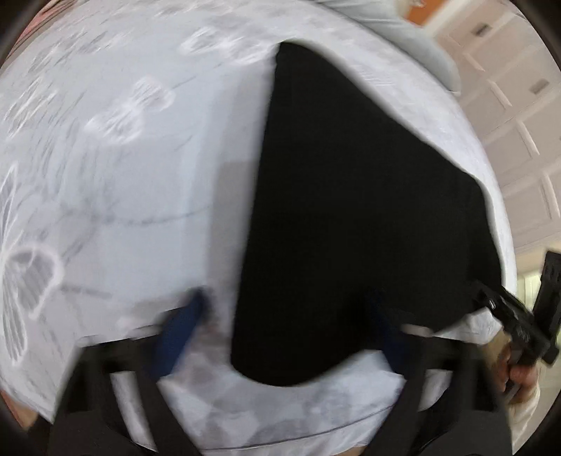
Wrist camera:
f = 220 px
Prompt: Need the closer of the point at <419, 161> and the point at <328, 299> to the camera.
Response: That would be the point at <328, 299>.

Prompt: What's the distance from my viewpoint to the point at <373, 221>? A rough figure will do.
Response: 0.15 m from the camera.

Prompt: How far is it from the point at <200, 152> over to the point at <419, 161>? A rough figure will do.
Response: They're about 0.23 m apart.

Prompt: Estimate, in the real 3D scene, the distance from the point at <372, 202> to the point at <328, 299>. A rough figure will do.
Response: Approximately 0.08 m.

